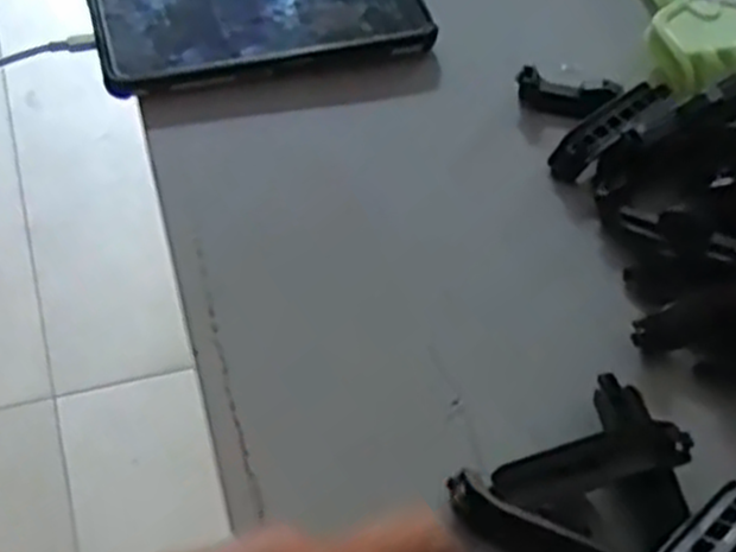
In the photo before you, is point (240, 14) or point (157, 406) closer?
point (240, 14)

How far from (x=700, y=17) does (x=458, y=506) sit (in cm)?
29.8

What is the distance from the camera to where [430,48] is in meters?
0.488

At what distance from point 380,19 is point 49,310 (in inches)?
27.31

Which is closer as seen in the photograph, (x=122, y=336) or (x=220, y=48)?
(x=220, y=48)

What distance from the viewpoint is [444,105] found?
47.6 cm

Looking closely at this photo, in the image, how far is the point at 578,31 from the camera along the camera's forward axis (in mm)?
516

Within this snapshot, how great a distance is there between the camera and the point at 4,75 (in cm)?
119.3

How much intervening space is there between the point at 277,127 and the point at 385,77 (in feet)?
0.208

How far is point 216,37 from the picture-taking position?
1.534 feet

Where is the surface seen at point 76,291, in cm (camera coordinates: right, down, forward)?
(-33.9, 1.8, 107.9)

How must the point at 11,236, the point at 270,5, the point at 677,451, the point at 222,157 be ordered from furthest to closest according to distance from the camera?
1. the point at 11,236
2. the point at 270,5
3. the point at 222,157
4. the point at 677,451

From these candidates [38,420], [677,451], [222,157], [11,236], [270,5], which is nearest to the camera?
[677,451]

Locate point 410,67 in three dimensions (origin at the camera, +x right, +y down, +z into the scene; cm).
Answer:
(2.1, -10.6, 48.3)

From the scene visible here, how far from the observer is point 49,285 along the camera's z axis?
3.485ft

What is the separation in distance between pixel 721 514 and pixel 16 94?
107.5cm

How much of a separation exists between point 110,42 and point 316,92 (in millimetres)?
105

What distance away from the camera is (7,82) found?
3.911ft

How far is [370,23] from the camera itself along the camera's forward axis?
19.02 inches

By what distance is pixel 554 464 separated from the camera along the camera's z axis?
35.4 centimetres

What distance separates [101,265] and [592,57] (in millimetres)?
742

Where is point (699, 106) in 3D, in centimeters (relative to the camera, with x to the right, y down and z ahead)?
(15.0, -7.8, 44.4)
